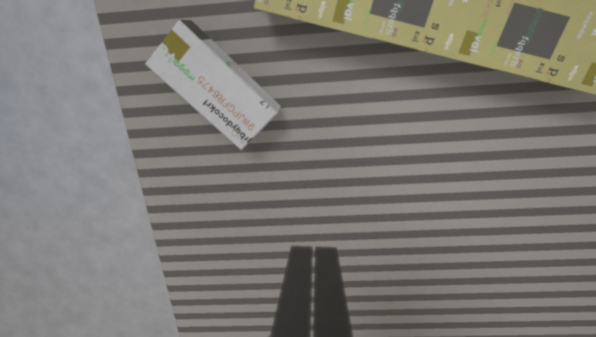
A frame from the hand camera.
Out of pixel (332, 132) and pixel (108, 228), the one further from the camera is pixel (108, 228).
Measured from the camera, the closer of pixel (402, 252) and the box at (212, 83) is the box at (212, 83).
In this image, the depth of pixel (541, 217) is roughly 0.241m.
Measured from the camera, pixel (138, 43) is 0.214m away.
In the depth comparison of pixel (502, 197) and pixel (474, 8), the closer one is pixel (474, 8).
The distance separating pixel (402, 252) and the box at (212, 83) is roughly 0.173m.
